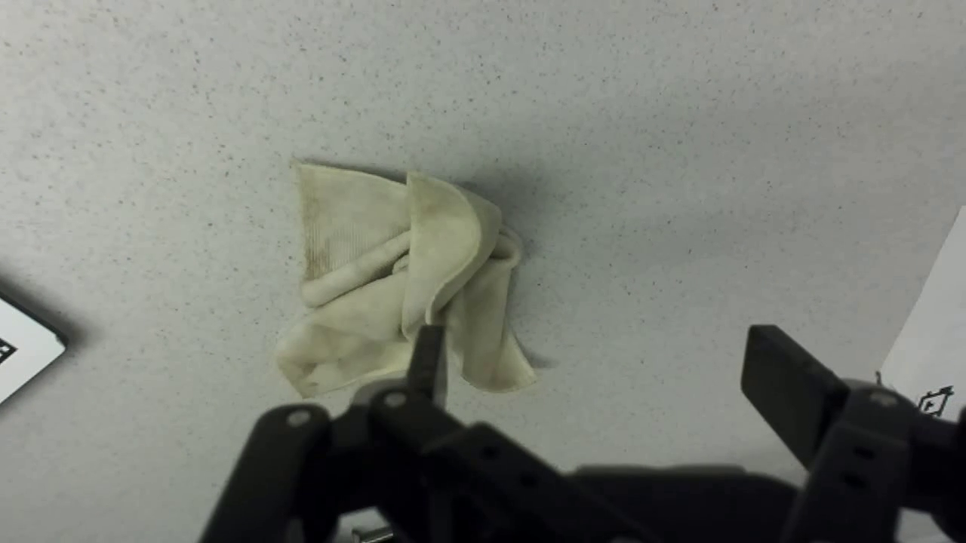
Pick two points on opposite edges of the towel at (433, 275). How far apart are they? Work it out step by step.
True size ≈ 14.5 cm
Edges: (303, 280), (510, 273)
Apparent size = √((510 − 303)² + (280 − 273)²) = 207 px
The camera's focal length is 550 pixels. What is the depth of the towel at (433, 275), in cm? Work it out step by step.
Distance = focal length × true size / apparent size = 550 × 14.5 / 207 = 38.5 cm
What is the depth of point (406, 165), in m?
0.35
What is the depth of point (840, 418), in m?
0.10
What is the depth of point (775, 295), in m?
0.47
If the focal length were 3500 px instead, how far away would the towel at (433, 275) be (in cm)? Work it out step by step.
Distance = focal length × true size / apparent size = 3500 × 14.5 / 207 = 245.2 cm
